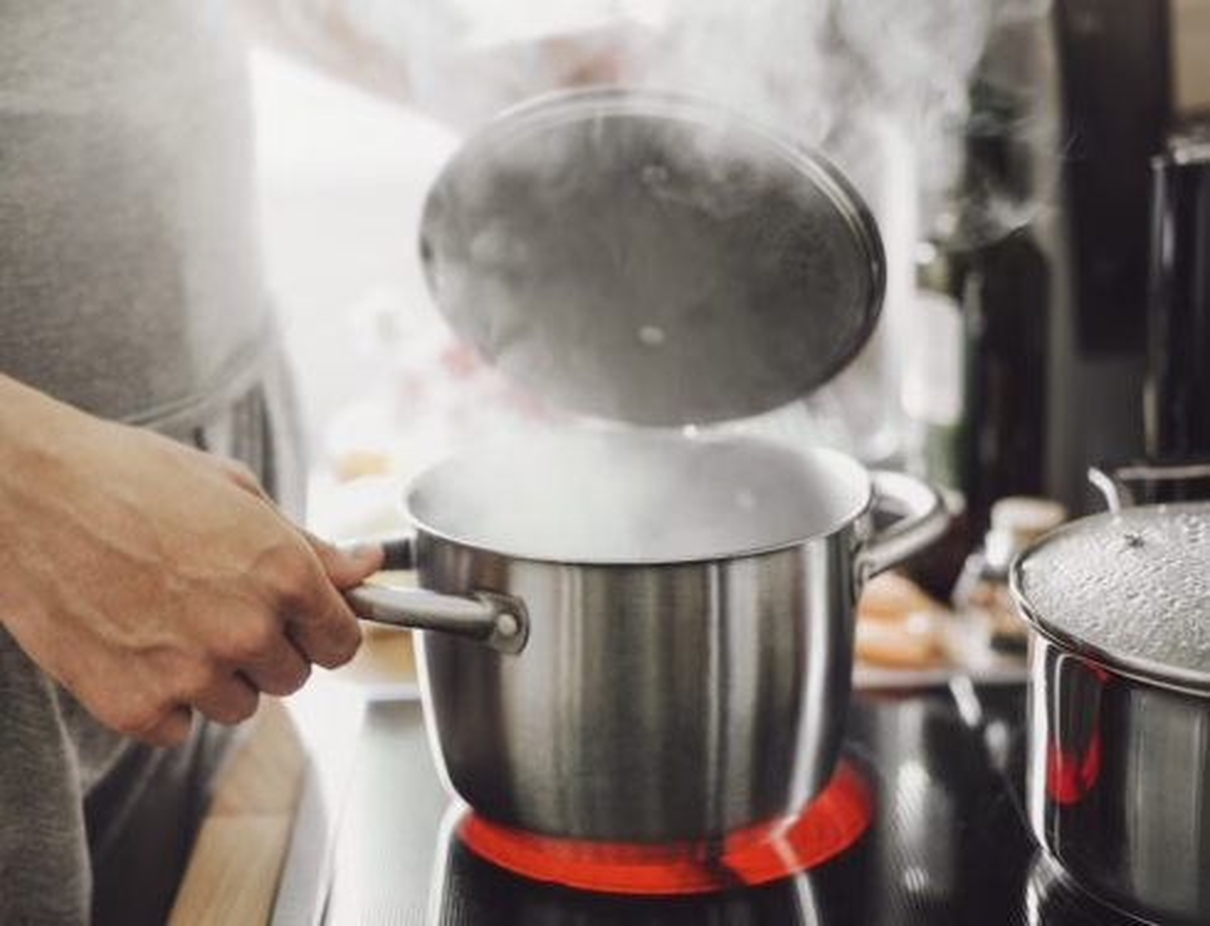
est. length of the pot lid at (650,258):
23 cm
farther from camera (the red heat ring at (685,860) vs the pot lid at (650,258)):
The pot lid
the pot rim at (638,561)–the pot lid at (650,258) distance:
24 cm
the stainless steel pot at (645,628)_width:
22 cm
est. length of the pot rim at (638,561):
19 cm
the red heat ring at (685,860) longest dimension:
17 cm
